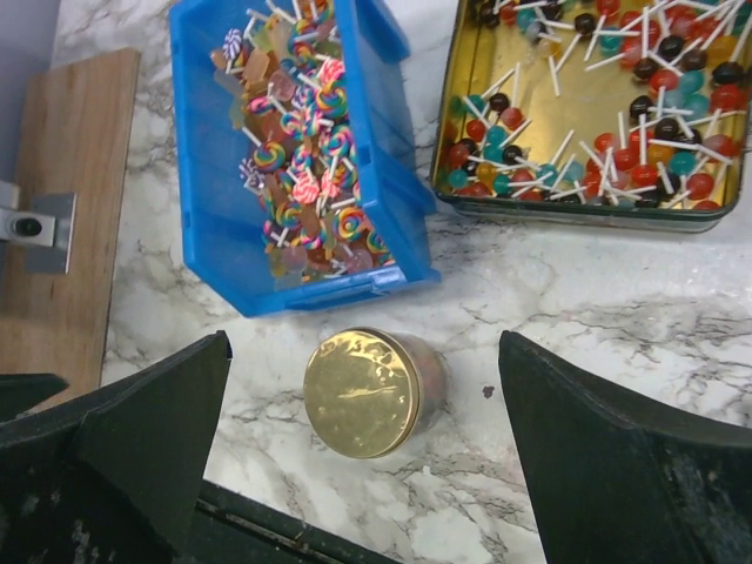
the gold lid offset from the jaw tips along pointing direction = 6 centimetres.
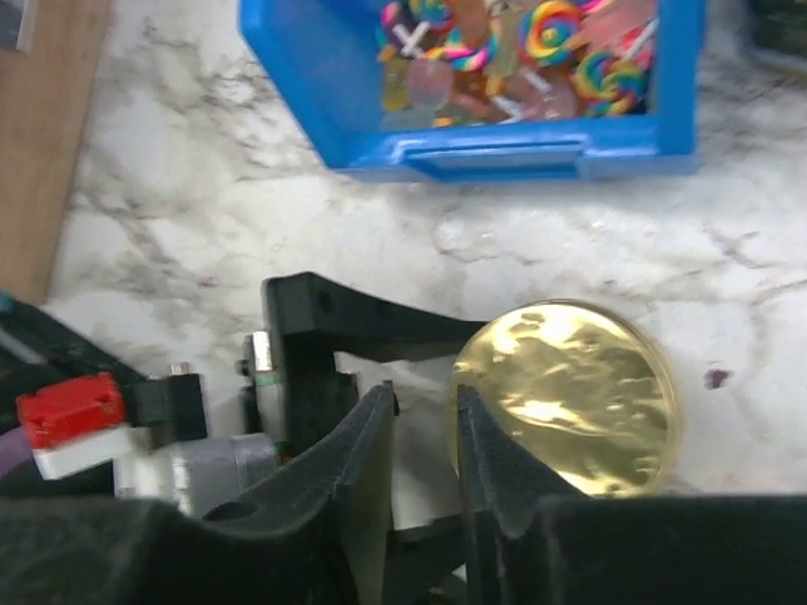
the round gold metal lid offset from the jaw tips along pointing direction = 3 centimetres.
